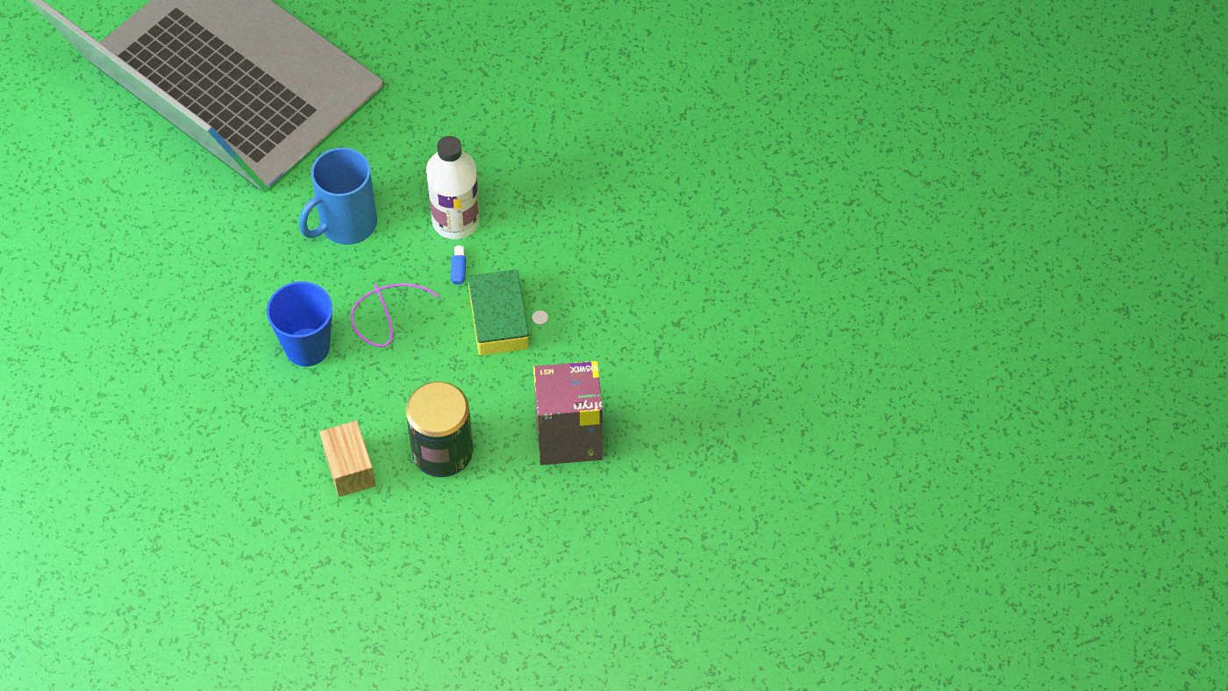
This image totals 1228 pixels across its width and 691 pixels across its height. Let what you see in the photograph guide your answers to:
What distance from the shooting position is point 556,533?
2.733 metres

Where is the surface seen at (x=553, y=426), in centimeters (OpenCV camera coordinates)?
(-7.1, 9.5, 269.9)

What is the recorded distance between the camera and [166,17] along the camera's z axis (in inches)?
122.36

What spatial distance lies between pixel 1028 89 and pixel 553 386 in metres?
0.825

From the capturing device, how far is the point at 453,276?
290.0 centimetres

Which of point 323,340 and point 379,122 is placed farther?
point 379,122

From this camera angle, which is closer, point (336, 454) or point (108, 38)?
point (336, 454)

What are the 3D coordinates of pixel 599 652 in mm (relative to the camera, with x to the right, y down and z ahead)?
(-17, 353, 2656)

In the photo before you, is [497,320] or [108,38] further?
[108,38]

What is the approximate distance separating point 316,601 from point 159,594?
0.183 metres

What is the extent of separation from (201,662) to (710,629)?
0.586 metres

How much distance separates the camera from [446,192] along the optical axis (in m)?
2.855

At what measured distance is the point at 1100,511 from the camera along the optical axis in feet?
9.031

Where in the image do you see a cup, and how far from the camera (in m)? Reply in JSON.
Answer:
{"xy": [302, 321], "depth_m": 2.858}

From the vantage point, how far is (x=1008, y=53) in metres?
3.103

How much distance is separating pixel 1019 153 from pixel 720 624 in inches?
30.86

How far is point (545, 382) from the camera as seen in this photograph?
2.694 m

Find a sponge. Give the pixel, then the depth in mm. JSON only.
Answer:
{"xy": [498, 312], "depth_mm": 2846}

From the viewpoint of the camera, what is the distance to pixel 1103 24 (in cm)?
313.0
